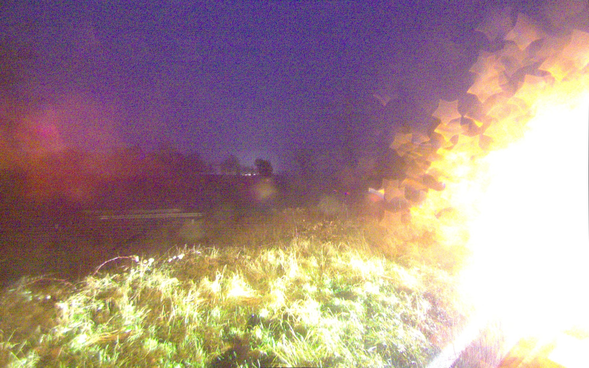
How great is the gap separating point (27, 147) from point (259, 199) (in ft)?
121

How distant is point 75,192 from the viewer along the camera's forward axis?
67.0 metres

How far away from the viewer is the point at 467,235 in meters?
7.18

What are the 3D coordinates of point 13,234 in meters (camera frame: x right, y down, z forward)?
(-20.31, 3.81, 22.32)

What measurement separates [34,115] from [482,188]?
34.1 m

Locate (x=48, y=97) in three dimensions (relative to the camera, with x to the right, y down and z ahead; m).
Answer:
(-14.75, -4.84, 18.52)

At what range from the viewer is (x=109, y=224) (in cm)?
2674

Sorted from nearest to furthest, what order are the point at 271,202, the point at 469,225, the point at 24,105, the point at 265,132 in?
the point at 265,132 < the point at 469,225 < the point at 24,105 < the point at 271,202

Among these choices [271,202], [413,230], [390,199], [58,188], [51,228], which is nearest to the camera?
[413,230]

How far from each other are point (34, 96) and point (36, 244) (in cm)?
908

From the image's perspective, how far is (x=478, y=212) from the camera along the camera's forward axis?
43.9 feet

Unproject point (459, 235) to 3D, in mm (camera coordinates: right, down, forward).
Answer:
(3887, 1219, 6999)

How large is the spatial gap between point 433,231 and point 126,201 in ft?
197

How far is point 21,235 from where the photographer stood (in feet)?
70.6

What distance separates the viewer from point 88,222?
87.2ft

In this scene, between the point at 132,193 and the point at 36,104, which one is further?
the point at 132,193

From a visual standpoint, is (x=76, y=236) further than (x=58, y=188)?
No

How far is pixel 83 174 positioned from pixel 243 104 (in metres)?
86.4

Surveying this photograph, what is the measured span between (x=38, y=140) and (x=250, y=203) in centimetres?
3060

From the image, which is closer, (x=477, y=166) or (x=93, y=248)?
(x=93, y=248)

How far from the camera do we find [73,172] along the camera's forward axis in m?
70.0

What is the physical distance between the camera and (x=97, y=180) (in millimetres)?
73569

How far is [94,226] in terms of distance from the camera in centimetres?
2560
